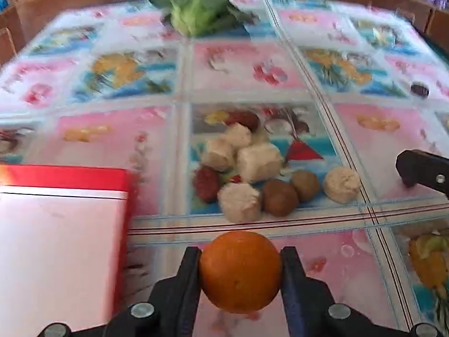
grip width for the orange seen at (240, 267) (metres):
0.029
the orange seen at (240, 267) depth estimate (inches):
3.8
